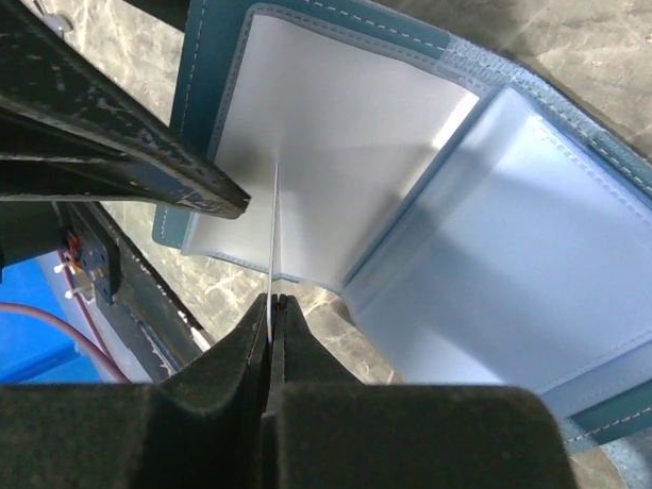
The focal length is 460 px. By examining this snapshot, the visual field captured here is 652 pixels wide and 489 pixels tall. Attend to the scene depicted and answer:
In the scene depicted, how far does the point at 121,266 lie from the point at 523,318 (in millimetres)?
325

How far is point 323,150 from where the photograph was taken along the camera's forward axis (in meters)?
0.13

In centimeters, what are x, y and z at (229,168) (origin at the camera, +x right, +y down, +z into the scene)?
(-2.9, -2.3, 13.5)

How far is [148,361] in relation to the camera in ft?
1.25

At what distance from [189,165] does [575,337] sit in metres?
0.10

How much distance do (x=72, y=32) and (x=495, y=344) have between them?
1.026 feet

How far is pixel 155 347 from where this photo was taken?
13.99 inches

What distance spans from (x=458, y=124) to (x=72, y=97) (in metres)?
0.09

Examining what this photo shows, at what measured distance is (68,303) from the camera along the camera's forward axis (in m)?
0.53

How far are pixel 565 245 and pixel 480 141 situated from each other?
32mm

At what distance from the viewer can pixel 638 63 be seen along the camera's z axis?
10.0cm

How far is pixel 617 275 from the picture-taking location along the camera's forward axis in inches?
4.36

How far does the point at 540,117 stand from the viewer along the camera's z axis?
10.9 centimetres

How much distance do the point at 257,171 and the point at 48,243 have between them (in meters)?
0.34

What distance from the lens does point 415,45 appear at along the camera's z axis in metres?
0.11

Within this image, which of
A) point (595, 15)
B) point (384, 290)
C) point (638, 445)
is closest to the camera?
point (595, 15)

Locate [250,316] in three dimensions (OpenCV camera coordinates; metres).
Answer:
(-0.020, 0.019, 0.119)

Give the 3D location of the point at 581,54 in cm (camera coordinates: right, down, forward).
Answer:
(5.7, -4.2, 10.6)

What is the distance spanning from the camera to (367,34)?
111 mm

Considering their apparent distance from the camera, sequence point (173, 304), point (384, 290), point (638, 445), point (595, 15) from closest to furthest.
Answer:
point (595, 15), point (638, 445), point (384, 290), point (173, 304)

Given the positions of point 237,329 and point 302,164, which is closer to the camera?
point 237,329

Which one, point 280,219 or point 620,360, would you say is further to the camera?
point 280,219
